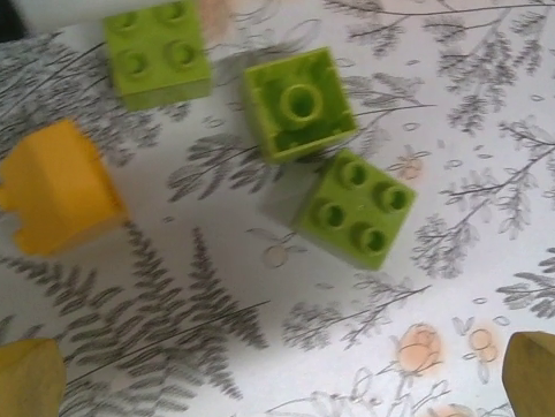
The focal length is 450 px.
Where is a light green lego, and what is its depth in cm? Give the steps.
Pixel: (159, 63)
Endpoints: (146, 8), (167, 102)
Apparent size = sqrt((167 - 146)^2 + (102 - 8)^2) = 96 px
True size: about 3.2 cm
Depth = focal length * true size / apparent size = 450 * 3.2 / 96 = 15.0 cm
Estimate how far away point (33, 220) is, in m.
0.135
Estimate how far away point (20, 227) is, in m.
0.153
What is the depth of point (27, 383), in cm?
8.2
